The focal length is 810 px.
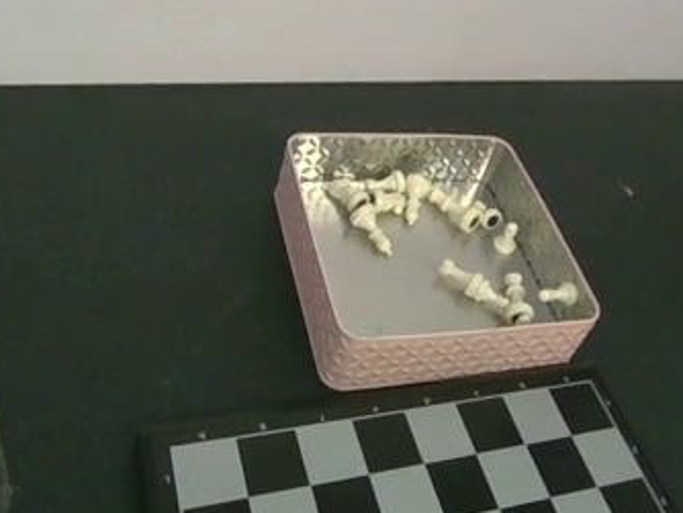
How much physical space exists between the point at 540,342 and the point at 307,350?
140 mm

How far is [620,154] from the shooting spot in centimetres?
70.3

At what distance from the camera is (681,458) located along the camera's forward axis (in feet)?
1.609

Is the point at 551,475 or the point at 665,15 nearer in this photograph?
the point at 551,475

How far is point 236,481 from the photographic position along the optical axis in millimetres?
404

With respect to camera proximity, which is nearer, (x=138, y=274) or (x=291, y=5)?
(x=138, y=274)

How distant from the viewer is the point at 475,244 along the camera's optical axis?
573mm

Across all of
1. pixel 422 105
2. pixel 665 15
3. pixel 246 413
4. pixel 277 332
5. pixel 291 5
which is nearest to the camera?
pixel 246 413

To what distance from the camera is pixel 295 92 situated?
26.22 inches

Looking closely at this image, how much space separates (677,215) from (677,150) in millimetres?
102

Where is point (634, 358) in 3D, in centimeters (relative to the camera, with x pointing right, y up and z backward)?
(19.7, -6.8, -53.8)

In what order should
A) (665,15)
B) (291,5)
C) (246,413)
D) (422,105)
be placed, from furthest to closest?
(665,15) > (422,105) > (291,5) > (246,413)

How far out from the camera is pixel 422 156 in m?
0.589

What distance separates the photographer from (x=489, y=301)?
0.527 m

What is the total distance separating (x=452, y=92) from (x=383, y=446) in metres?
0.386

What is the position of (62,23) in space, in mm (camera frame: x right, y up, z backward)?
(-206, 173, -584)

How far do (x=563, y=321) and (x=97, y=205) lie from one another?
0.304 meters

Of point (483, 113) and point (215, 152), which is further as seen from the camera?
point (483, 113)

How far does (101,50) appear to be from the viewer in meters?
0.612

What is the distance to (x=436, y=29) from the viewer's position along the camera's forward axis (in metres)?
0.697

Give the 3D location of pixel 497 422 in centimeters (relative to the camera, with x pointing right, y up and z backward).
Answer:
(8.9, -9.3, -46.1)

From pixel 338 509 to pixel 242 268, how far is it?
6.84 inches

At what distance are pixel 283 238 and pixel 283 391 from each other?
0.121 metres
